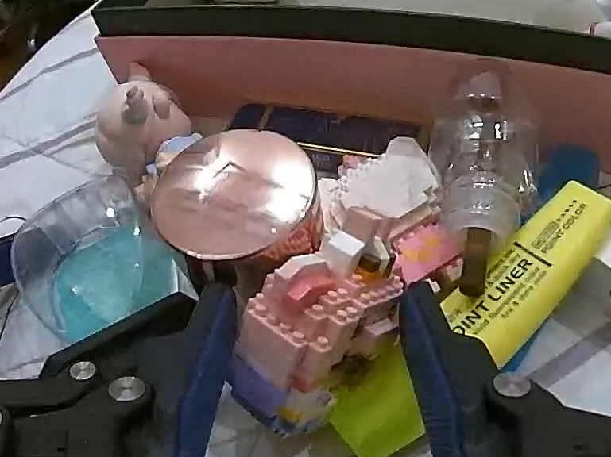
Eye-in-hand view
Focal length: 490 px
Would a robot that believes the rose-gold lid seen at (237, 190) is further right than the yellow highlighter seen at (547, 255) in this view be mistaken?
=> yes
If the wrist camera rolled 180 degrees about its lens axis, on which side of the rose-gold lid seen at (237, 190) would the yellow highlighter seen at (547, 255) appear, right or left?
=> left
